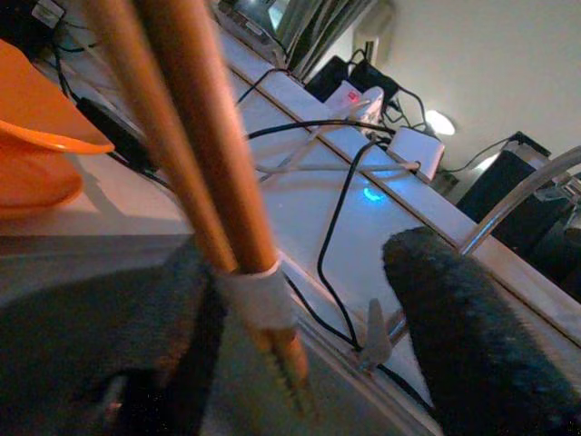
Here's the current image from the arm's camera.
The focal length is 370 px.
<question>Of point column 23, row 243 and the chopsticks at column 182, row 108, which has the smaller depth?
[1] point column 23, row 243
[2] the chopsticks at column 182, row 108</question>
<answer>2</answer>
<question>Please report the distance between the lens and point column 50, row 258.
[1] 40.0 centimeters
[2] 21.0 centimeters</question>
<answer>2</answer>
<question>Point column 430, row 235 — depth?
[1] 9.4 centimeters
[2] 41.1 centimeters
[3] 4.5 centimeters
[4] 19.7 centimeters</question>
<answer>1</answer>
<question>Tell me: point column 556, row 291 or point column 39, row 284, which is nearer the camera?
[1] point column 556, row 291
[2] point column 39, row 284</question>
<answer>2</answer>
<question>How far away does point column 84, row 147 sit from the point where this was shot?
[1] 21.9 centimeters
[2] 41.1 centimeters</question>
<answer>1</answer>
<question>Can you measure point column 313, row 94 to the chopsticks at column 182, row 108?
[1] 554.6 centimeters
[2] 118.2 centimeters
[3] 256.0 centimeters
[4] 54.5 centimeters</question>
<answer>4</answer>
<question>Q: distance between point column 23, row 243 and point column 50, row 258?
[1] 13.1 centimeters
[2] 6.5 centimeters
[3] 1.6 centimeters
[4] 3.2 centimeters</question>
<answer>3</answer>
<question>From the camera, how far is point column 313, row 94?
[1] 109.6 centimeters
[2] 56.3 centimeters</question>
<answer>2</answer>
